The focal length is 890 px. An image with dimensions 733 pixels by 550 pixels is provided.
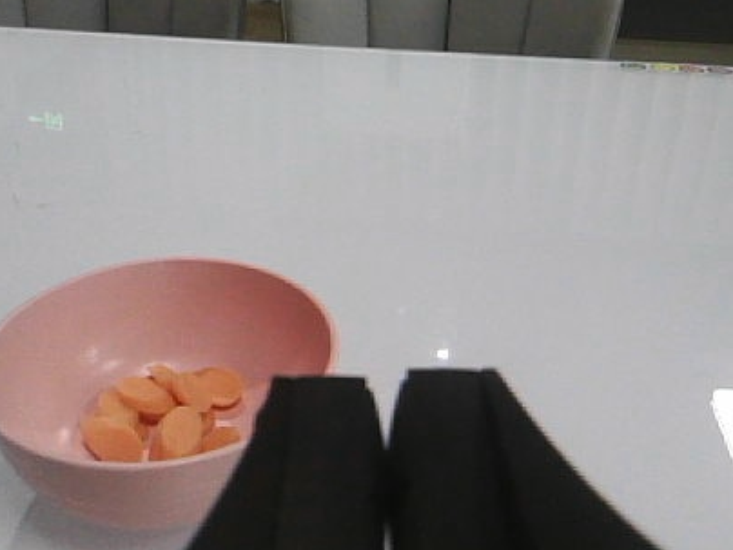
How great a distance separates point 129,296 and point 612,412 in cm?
22.7

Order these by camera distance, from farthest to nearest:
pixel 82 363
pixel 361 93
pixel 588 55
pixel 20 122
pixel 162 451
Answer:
pixel 588 55
pixel 361 93
pixel 20 122
pixel 82 363
pixel 162 451

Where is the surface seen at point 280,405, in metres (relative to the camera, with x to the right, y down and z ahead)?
(-0.011, 0.016, 0.111)

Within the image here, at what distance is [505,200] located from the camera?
60.8cm

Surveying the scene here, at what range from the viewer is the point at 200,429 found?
1.205 ft

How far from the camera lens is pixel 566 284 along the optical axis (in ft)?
1.69

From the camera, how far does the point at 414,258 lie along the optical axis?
0.54m

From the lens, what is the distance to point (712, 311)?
500mm

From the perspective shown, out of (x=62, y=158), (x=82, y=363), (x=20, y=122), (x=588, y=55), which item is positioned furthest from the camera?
(x=588, y=55)

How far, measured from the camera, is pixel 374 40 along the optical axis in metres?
1.31

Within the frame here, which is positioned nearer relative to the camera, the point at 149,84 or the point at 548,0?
the point at 149,84

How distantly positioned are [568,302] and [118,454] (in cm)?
25.8

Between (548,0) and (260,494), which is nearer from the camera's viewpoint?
(260,494)

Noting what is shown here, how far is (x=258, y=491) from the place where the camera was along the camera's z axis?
0.309 ft

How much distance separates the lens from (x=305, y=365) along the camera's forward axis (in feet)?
1.26

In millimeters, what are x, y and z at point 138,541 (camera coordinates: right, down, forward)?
(-85, 98, 344)

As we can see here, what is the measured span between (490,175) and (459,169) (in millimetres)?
23

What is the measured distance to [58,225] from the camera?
0.55m

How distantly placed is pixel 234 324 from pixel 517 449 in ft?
1.05

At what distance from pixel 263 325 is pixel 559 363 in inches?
5.93

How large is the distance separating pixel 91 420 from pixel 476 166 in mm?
371

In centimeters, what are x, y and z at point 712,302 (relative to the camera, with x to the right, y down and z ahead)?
(19.4, 1.5, 50.7)

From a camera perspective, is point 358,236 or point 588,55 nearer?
point 358,236
